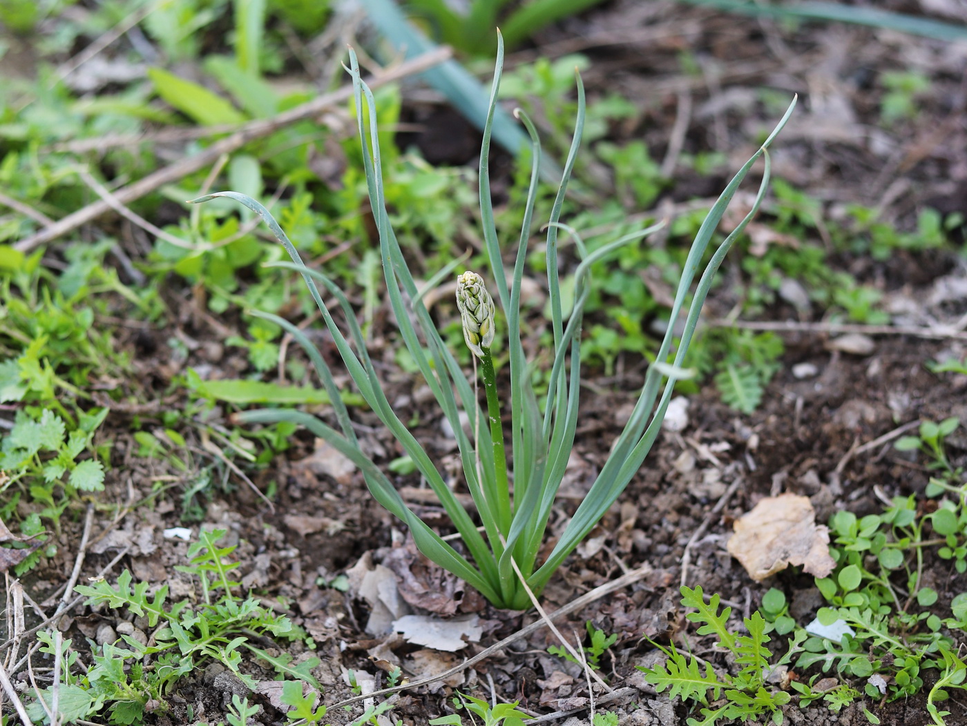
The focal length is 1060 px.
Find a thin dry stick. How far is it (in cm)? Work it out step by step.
Position in the image: (226, 147)
Endpoints: (14, 243), (447, 50)
Size in pixels = √((447 - 14)² + (243 - 50)²) = 474 px
Actual size ≈ 29.9 cm
Depth = focal length × actual size / size in pixels = 1060 × 29.9 / 474 = 66.9 cm
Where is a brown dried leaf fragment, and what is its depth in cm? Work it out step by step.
Position in the image: (781, 538)
Endpoints: (732, 535), (829, 540)
Size in pixels = √((829 - 732)² + (540 - 535)²) = 97 px
Actual size ≈ 4.7 cm
Depth = focal length × actual size / size in pixels = 1060 × 4.7 / 97 = 51.4 cm
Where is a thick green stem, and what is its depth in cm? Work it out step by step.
Position in the image: (496, 443)
Endpoints: (486, 348), (505, 535)
Size in pixels = √((505 - 486)² + (535 - 348)²) = 188 px
Actual size ≈ 8.1 cm
Depth = focal length × actual size / size in pixels = 1060 × 8.1 / 188 = 45.7 cm
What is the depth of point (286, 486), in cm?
54.9
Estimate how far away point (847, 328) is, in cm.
62.0
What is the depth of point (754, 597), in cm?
50.5
